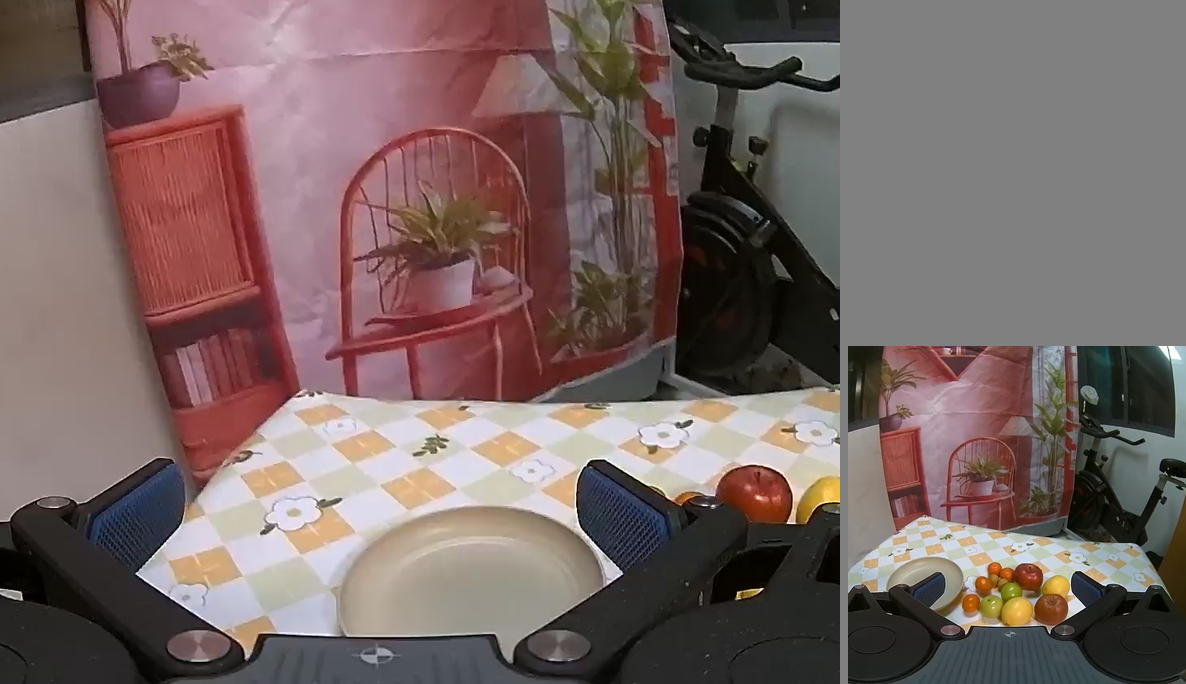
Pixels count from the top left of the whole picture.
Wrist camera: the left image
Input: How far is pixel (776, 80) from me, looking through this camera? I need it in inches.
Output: 39.8
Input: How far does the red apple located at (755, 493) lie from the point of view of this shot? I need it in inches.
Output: 17.0
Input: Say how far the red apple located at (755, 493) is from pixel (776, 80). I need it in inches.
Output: 38.7
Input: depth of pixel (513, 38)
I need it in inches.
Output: 42.4
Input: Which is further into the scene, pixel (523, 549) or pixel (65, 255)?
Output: pixel (65, 255)
